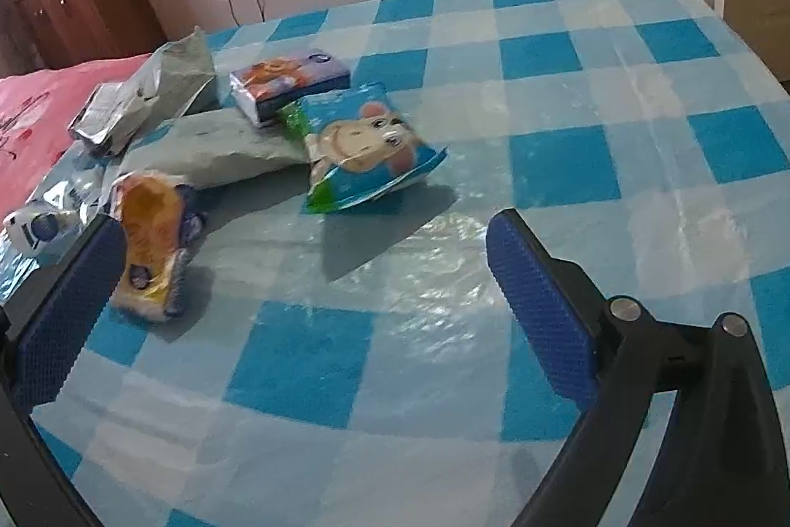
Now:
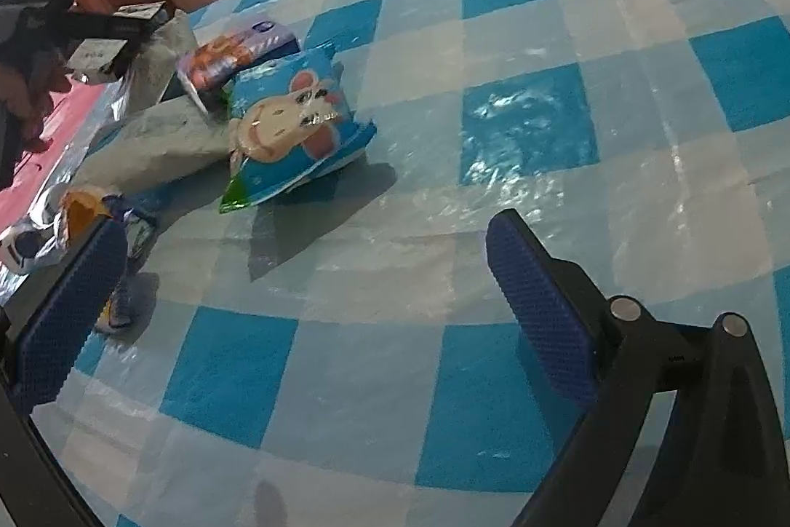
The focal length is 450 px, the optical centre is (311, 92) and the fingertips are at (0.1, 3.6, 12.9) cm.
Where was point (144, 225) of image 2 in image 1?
[196, 222]
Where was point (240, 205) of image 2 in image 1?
[324, 209]
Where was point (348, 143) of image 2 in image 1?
[424, 165]
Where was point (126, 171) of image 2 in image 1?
[188, 165]
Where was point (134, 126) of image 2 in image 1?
[186, 127]
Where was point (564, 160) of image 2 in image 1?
[594, 195]
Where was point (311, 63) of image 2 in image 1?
[377, 97]
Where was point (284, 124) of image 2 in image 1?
[366, 142]
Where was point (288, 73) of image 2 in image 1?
[356, 102]
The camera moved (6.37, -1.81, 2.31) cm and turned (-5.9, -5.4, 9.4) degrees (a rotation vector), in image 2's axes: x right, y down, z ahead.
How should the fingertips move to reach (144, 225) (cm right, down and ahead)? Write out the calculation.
Same point in image 1: (196, 222)
Lens distortion: too large to triangulate
Depth ≈ 23.8 cm
Right of the camera ≈ -9.6 cm
Down from the camera ≈ 7.6 cm
Offset = (right, down, depth) − fingertips = (-9.6, 7.6, 23.8) − (0.1, 3.6, 12.9) = (-9.7, 4.0, 10.9) cm
Between the fingers? no
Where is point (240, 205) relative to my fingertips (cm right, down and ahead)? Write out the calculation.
Same point in image 1: (324, 209)
Lens distortion: small
Without the rotation = (324, 209) rotated by (5.9, 5.4, -9.4) degrees = (381, 155)
Disparity in x = 381 − 240 = 141 px
Pixels from centre = 381 − 311 = 70 px
Depth = (focal length × move right − pixels from centre × move ahead) / disparity = (450 × 6.37 − 70 × 2.31) / 141 = (2866.5 − 161.7) / 141 = 2704.8 / 141 = 19.2 cm
Right of the camera ≈ -3.1 cm
Down from the camera ≈ 5.0 cm
Offset = (right, down, depth) − fingertips = (-3.1, 5.0, 19.2) − (0.1, 3.6, 12.9) = (-3.2, 1.4, 6.3) cm
Between the fingers? no
